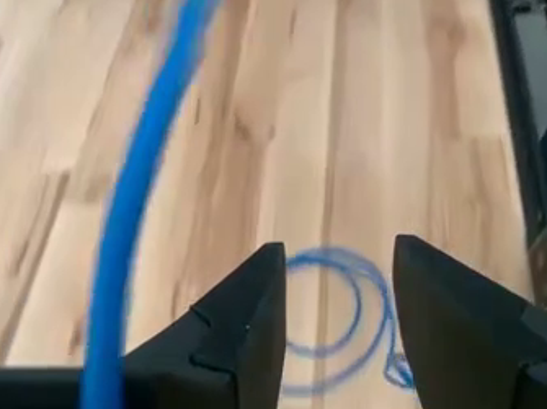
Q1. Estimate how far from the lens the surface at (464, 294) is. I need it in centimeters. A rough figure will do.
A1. 8cm

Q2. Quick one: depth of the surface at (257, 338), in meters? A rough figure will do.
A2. 0.07m

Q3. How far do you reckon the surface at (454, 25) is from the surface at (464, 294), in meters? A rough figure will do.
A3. 0.44m

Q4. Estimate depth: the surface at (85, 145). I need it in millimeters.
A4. 465mm

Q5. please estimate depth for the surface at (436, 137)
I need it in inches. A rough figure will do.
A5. 16in

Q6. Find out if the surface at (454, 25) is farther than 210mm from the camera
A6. yes

